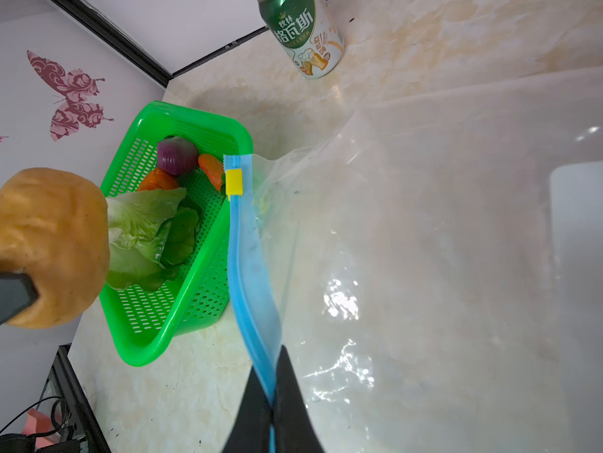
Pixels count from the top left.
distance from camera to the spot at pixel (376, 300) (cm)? 23 centimeters
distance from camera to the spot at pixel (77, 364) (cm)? 50 centimeters
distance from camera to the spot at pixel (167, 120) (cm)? 42 centimeters
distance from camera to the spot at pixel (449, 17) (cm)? 27 centimeters
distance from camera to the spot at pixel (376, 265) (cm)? 24 centimeters
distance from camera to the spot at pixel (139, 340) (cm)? 26 centimeters
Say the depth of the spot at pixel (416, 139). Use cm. 25 centimeters
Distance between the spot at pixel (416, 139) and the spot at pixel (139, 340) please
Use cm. 34 centimeters
